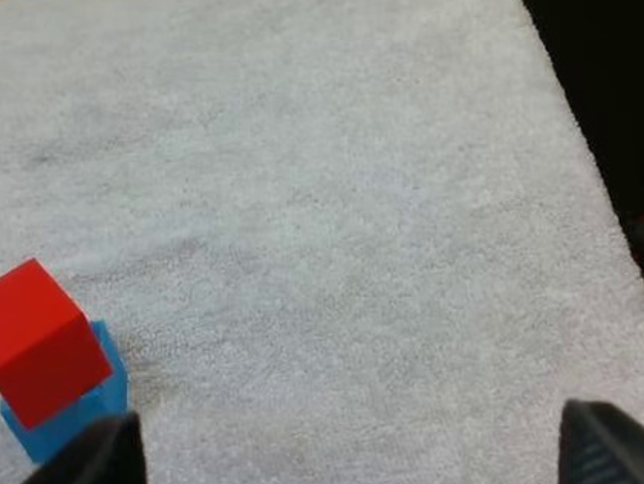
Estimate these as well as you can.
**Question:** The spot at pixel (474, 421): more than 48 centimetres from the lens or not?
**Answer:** no

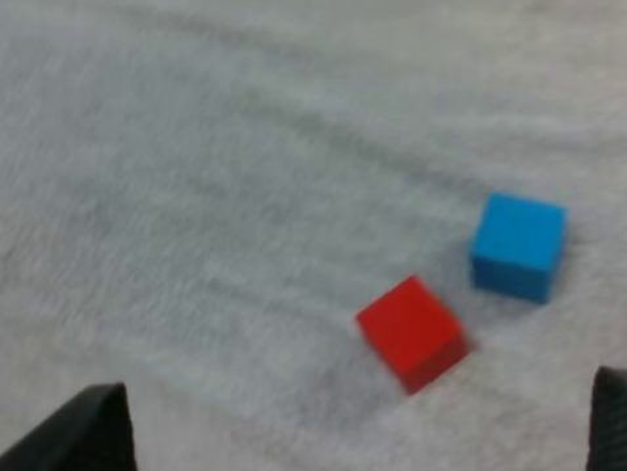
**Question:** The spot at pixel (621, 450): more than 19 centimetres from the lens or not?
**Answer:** no

